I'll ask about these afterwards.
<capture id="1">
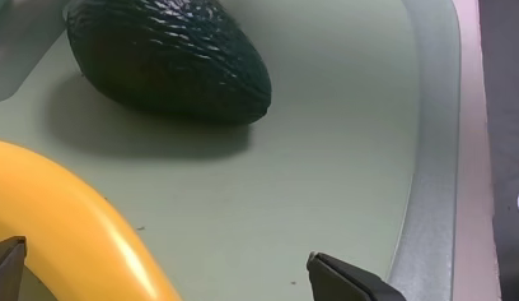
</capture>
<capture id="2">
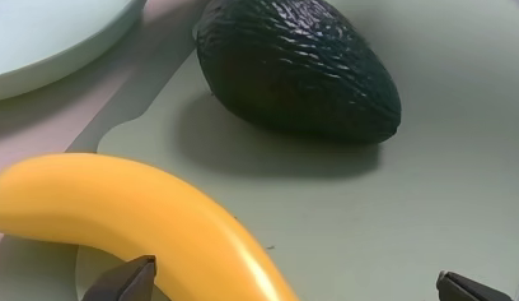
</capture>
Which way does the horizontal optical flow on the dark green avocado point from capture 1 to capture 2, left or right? right
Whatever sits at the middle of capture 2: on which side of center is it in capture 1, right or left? left
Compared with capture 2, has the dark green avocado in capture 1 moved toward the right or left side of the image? left
